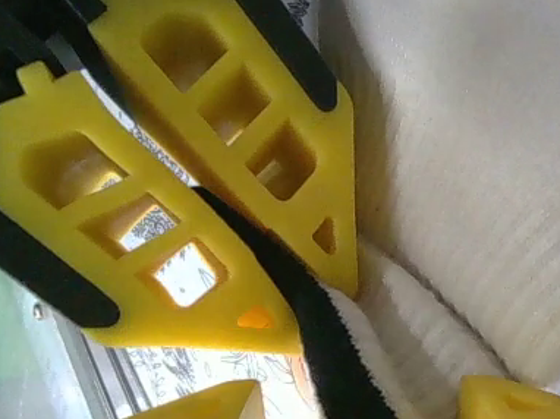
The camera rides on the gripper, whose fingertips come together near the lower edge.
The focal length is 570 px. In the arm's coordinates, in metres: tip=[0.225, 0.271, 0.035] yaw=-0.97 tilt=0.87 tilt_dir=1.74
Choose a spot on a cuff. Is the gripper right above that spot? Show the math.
Cuff: pixel (365, 409)
Where the gripper would land: (361, 405)
Offset right in the image: about 0.006 m
Offset up in the image: about 0.004 m
Image right, in the arm's axes = (cos(yaw), sin(yaw)) = (cos(-0.97), sin(-0.97)) = (0.565, -0.825)
Image up, in the arm's axes = (-sin(yaw), cos(yaw)) = (0.825, 0.565)
Move = offset right * image right + offset up * image up = 0.006 * (0.565, -0.825) + 0.004 * (0.825, 0.565) = (0.007, -0.003) m
Goal = tip + move = (0.225, 0.271) + (0.007, -0.003) = (0.232, 0.268) m
Length of the move = sqrt(0.007^2 + (-0.003)^2) = 0.008 m
Lined up (within 0.02 m)? 0.008 < 0.02, so yes
